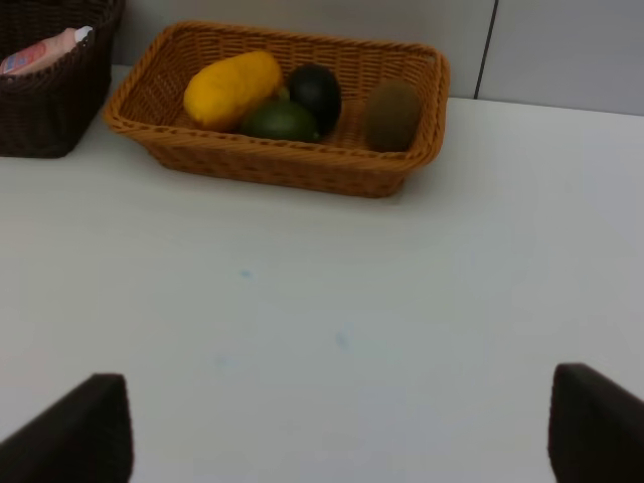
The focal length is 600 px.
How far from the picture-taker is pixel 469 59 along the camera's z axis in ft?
2.13

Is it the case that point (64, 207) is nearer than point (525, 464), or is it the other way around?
point (525, 464)

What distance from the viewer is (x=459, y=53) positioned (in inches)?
25.46

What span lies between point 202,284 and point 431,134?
9.01 inches

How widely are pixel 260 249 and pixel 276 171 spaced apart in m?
0.08

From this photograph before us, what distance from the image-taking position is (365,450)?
0.39 meters

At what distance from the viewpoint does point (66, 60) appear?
548 mm

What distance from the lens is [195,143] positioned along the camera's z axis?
1.660 ft

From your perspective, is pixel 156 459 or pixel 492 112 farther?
pixel 492 112

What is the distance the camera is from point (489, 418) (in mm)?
405

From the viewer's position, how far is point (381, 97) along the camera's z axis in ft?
1.87

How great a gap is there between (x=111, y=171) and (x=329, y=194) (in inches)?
8.23

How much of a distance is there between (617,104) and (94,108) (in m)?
0.55

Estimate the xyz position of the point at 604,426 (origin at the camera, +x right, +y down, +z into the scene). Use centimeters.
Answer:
(4.8, 3.1, 10.5)

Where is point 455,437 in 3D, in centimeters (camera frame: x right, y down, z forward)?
(8.6, 12.4, 39.5)

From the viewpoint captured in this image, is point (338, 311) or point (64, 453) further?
point (338, 311)

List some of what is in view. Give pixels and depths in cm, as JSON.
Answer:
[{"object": "orange-tan basket", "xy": [291, 167], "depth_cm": 52.9}]

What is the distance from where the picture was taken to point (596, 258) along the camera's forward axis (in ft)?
1.65
